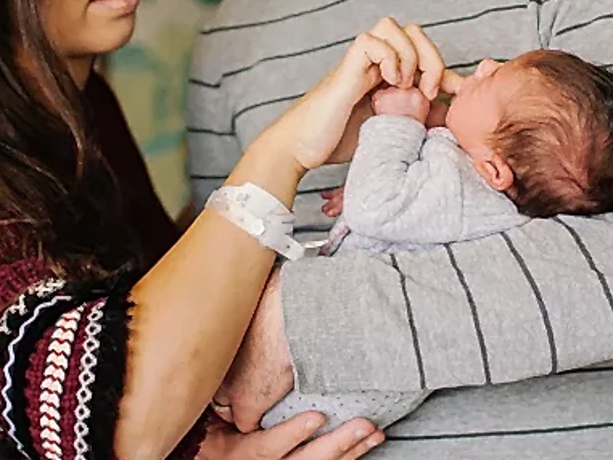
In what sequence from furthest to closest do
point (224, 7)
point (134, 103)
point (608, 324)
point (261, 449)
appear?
point (134, 103)
point (224, 7)
point (261, 449)
point (608, 324)

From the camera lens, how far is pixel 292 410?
130 cm

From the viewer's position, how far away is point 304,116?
120 centimetres

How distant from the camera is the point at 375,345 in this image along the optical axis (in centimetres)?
111

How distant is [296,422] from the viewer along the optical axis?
1.28 metres

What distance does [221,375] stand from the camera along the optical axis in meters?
1.16

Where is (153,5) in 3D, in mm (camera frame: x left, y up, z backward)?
(321, 472, -2776)

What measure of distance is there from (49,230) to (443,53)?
48 cm

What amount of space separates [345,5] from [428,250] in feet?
1.49

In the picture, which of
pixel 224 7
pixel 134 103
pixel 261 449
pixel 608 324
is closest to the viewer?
pixel 608 324

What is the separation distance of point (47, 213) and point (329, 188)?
0.37 metres

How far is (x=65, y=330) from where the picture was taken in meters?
1.10

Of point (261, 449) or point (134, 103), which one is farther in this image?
point (134, 103)

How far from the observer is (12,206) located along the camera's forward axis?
3.95ft

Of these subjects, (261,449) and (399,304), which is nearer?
(399,304)

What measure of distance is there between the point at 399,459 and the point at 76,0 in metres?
0.59

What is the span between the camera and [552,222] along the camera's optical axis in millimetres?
1145

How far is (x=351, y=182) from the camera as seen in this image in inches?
49.0

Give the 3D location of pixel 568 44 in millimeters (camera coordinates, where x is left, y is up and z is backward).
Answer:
(-263, 186, -1308)

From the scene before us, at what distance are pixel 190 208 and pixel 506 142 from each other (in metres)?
0.53

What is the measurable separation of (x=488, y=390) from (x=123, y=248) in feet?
1.33

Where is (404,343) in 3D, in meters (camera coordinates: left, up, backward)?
(-0.08, -0.09, -1.10)

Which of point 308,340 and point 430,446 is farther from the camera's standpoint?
point 430,446
